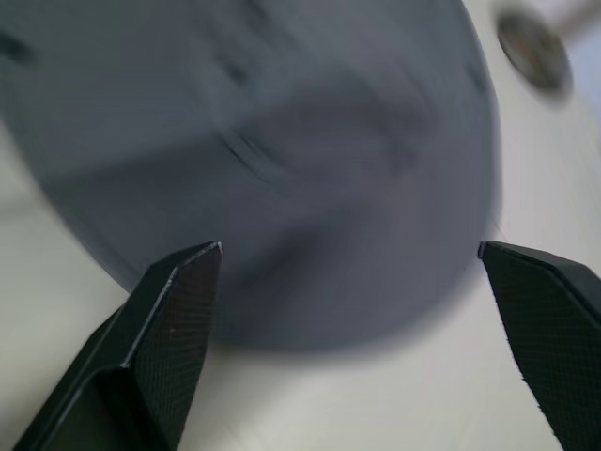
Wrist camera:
From the camera, how far is point (x=528, y=345), in millimeters? Leave out the unit. -> 80
Check whether the distance from the camera to point (x=493, y=260) is below 40 millimetres. Return a boolean. -> False
Could you estimate how far point (x=193, y=335) is from the camera, in millimeters? Leave out the unit. -> 78
